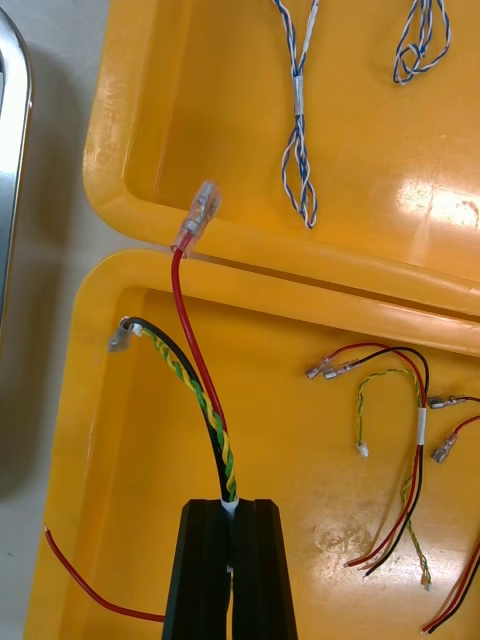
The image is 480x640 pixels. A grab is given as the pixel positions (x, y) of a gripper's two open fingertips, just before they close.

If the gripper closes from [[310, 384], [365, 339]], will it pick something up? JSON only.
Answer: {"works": false, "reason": "slips"}

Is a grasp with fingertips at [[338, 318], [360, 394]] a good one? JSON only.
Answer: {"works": true}

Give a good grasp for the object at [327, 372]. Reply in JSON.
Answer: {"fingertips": [[336, 335], [351, 384]]}

